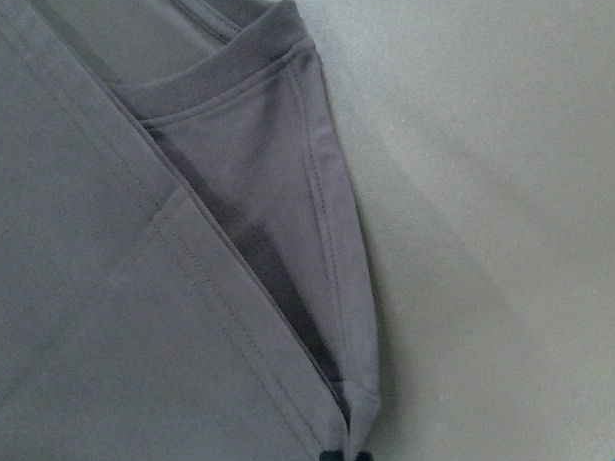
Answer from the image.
Q: At what distance from the camera does pixel (379, 114) appear? (Unit: meters) Return JSON.
A: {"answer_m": 0.187}
Q: How far is pixel (59, 179) from me, looking through this camera? (Unit: meters) Return JSON.
A: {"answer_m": 0.223}
Q: Does the camera see pixel (596, 212) from a shorter distance than pixel (208, 233)? Return JSON.
A: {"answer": true}
Q: ok so pixel (121, 56) and pixel (454, 349), which one is further away from the camera in this shot
Return JSON.
A: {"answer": "pixel (121, 56)"}
